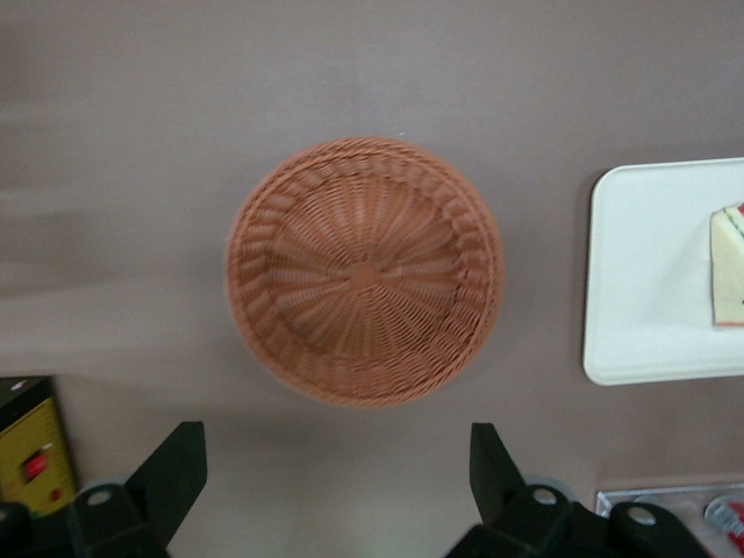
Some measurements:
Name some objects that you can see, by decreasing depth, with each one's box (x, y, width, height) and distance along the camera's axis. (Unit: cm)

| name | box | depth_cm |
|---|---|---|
| clear plastic tray | [596, 484, 148, 74] | 61.4 |
| white rectangular tray | [584, 158, 160, 227] | 54.4 |
| yellow black box | [0, 377, 78, 140] | 52.0 |
| round wicker basket | [227, 137, 278, 270] | 51.1 |

